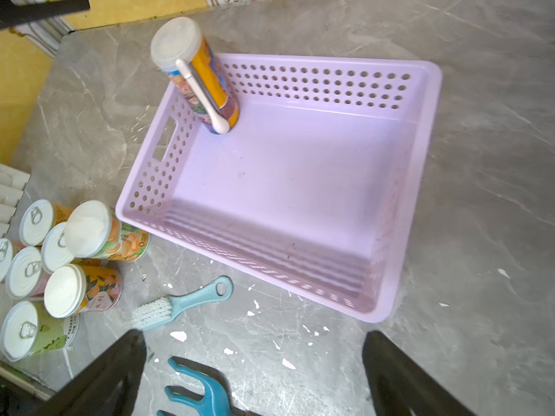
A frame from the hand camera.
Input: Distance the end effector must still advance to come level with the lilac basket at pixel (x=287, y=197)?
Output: 248 millimetres
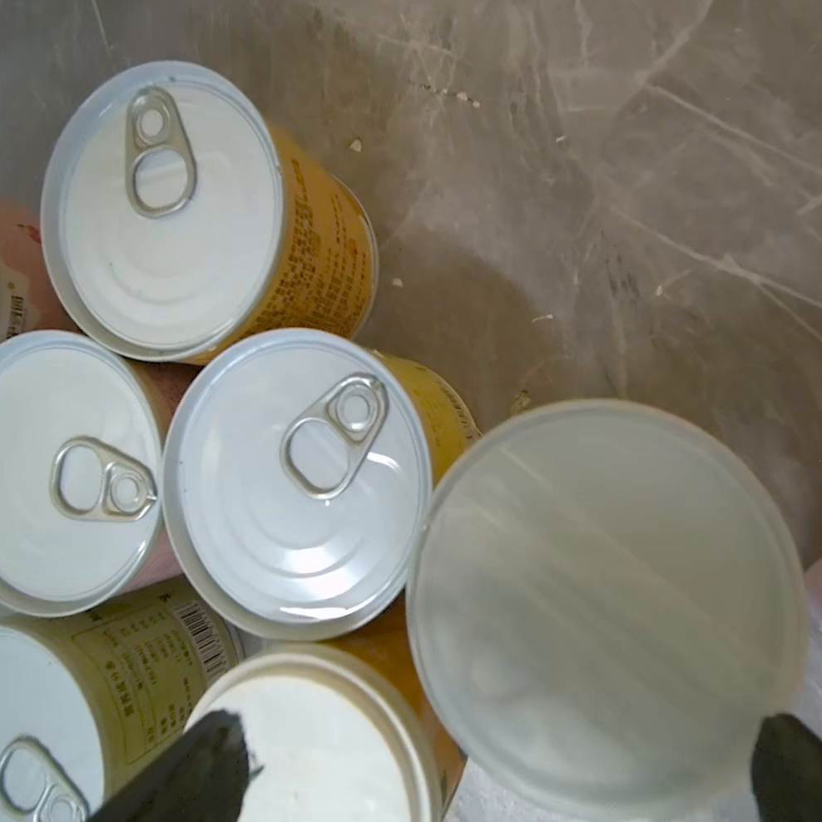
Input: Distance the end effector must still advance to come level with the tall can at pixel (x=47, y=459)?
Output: 75 millimetres
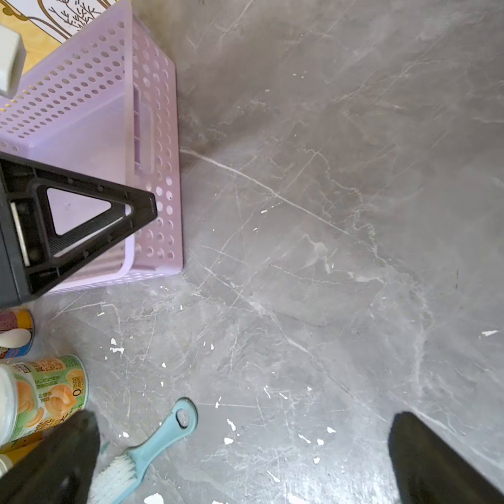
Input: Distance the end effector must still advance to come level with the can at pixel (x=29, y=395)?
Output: 165 millimetres
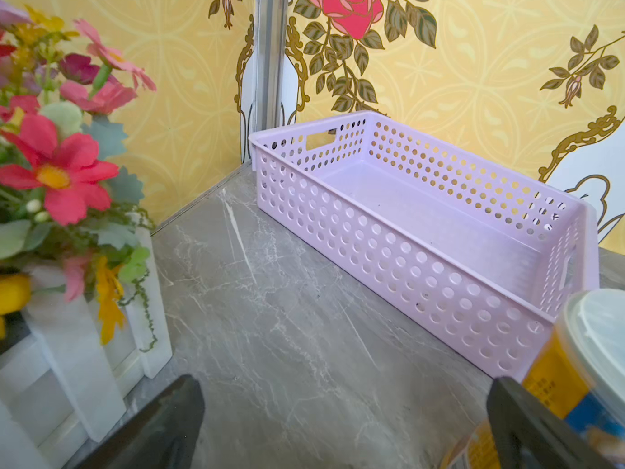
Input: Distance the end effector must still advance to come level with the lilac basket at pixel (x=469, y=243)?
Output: 283 millimetres
